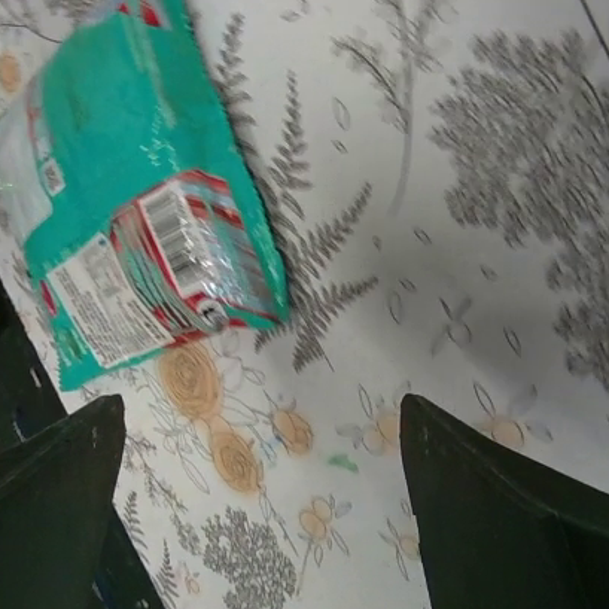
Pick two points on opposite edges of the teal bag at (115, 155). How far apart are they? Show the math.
Real size: about 11.8 cm
Opposite edges: (75, 31), (177, 344)
Size in the image = sqrt((177 - 75)^2 + (344 - 31)^2) = 329 px
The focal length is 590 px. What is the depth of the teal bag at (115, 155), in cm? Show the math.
Distance from the camera = focal length * real size / size in the image = 590 * 11.8 / 329 = 21.2 cm
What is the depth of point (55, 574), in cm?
10.1
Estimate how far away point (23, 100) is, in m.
0.24
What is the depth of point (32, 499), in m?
0.09
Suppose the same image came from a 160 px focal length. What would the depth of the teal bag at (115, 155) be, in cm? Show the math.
Distance from the camera = focal length * real size / size in the image = 160 * 11.8 / 329 = 5.7 cm
